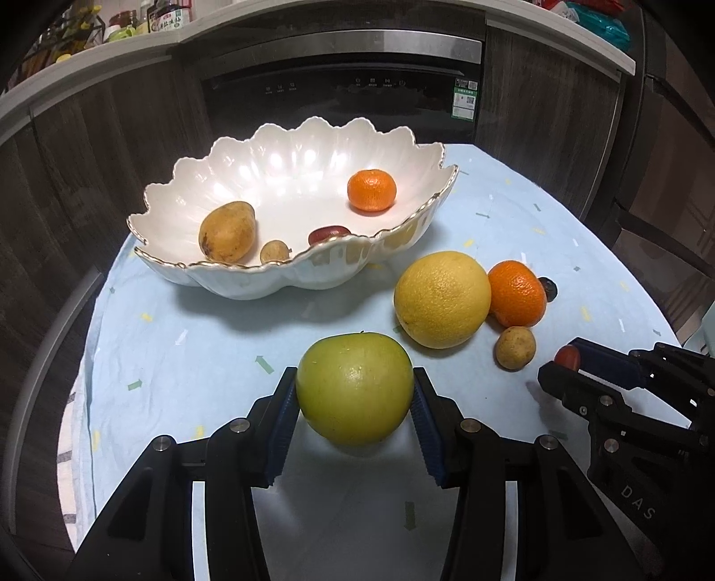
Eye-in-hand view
The mandarin @ column 372, row 190 has a width of 44 mm.
